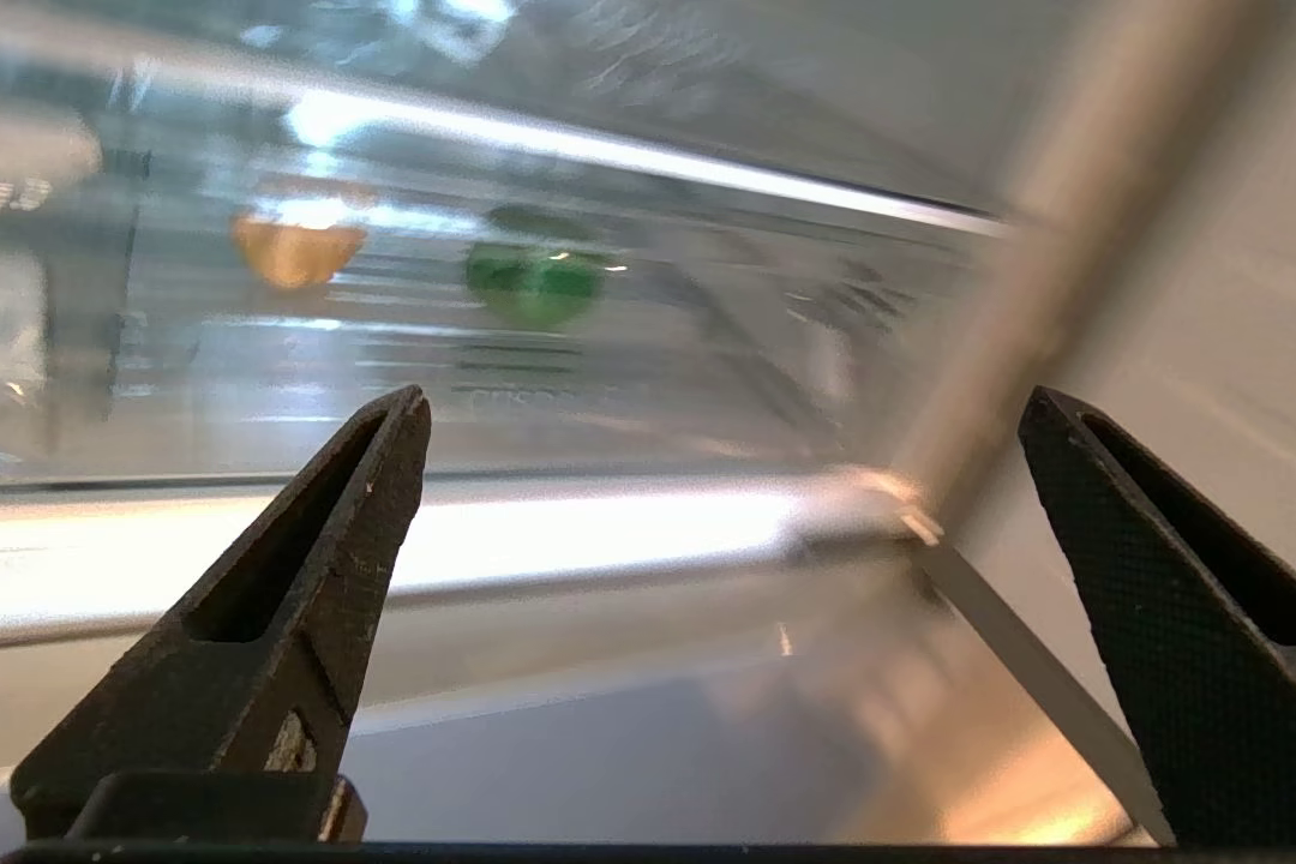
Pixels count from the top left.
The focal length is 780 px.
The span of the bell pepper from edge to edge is 5.9 cm.
